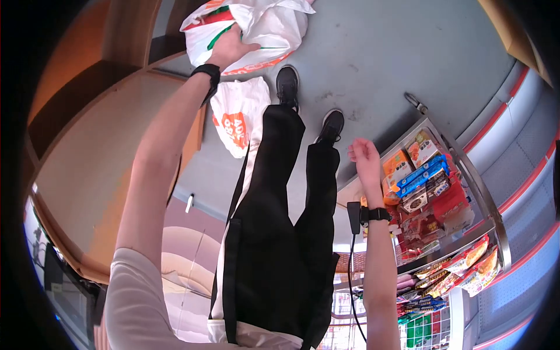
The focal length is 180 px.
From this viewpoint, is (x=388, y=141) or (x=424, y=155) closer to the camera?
(x=424, y=155)

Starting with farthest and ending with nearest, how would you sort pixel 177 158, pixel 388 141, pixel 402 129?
pixel 388 141, pixel 402 129, pixel 177 158

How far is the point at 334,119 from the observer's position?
0.789 metres

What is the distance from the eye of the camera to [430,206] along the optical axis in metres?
0.628

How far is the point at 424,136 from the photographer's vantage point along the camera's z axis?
0.576 m

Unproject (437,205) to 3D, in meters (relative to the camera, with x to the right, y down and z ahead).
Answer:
(0.574, 0.099, 0.542)

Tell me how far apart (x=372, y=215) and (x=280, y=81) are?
0.625 m

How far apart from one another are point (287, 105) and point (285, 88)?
77 mm

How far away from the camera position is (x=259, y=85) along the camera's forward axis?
0.676 m

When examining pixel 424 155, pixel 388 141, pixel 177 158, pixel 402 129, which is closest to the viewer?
pixel 177 158

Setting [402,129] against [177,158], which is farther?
[402,129]

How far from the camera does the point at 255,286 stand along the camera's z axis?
342mm

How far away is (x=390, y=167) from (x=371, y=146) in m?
0.399

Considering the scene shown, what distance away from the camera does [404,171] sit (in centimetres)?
63.6

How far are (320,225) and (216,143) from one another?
92.7cm

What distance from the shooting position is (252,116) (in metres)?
0.764

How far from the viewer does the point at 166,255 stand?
1.209m

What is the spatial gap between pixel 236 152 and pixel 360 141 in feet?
2.363

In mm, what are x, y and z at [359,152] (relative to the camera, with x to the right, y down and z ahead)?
(156, -66, 406)

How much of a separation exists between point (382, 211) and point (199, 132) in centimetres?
99.9

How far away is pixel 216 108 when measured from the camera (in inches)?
27.72

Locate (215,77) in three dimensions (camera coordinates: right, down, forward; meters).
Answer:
(-0.145, -0.188, 0.267)
